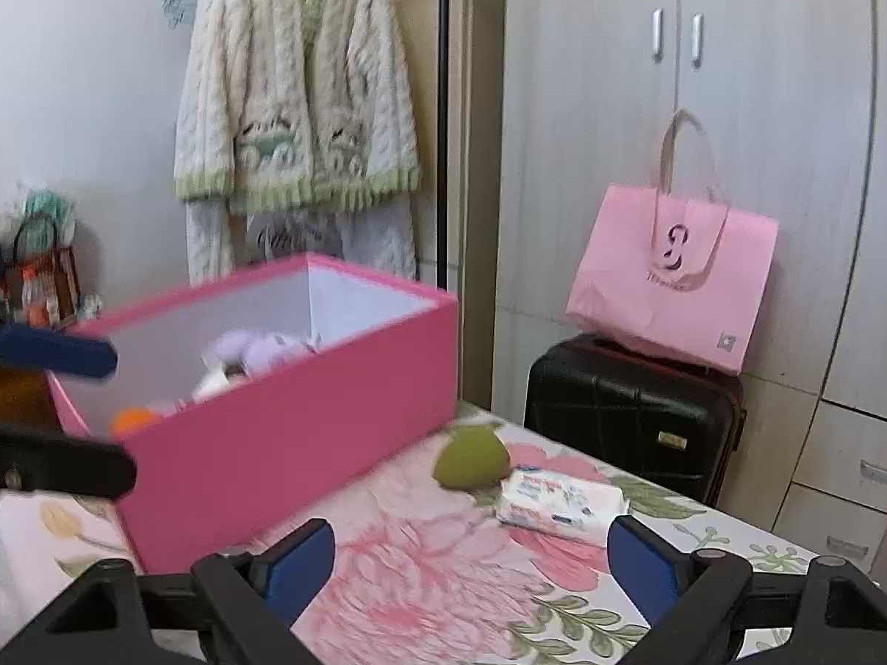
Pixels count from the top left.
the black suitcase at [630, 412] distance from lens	844 millimetres.
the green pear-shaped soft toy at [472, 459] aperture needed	52 millimetres.
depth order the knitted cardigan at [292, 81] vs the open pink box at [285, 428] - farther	The knitted cardigan.
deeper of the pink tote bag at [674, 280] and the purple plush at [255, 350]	The pink tote bag.
